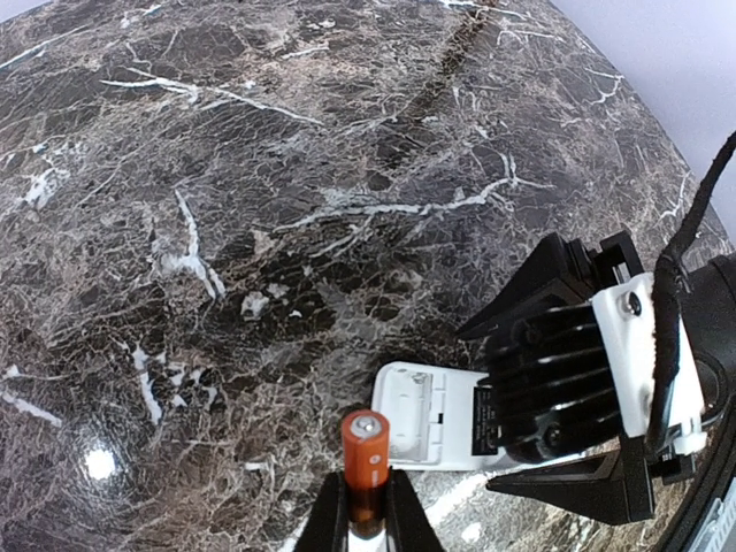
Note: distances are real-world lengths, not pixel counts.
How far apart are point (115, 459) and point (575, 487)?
0.21 meters

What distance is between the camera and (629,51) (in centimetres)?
45.3

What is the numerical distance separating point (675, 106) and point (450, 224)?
51.0cm

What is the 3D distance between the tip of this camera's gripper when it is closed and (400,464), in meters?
0.10

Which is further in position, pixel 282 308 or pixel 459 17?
pixel 459 17

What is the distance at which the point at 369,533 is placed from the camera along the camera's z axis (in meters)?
0.09

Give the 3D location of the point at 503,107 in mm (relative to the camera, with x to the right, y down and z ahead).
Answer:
(130, -153, 317)

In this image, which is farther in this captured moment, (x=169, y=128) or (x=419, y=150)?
(x=419, y=150)

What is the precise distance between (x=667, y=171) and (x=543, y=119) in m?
0.23

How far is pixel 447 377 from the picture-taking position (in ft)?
0.65

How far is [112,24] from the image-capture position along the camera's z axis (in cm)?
24.2

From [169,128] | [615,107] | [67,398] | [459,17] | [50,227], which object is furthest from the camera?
[615,107]

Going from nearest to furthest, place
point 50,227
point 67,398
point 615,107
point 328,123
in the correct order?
1. point 67,398
2. point 50,227
3. point 328,123
4. point 615,107

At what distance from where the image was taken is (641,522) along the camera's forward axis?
21.4 centimetres

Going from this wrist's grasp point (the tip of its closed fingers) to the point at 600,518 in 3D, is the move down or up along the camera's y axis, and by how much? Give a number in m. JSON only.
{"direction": "down", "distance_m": 0.040}

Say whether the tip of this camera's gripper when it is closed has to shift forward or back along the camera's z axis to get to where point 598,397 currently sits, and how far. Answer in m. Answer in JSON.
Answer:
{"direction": "back", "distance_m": 0.017}

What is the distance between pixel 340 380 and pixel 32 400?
0.552ft

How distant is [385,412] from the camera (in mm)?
186

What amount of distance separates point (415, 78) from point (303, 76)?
0.10 meters

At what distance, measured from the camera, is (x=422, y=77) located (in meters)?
0.30

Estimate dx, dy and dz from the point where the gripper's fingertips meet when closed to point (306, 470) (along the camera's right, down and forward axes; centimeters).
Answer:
(-2.8, 4.2, 8.7)

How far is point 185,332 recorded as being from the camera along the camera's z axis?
18.6 centimetres

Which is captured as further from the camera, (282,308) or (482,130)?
(482,130)

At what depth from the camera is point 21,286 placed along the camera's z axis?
0.17m

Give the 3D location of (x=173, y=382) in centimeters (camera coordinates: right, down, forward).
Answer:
(-9.2, 5.2, 17.6)

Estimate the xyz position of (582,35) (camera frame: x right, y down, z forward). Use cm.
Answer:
(35.0, -37.8, 46.6)

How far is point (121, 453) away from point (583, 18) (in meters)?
0.79
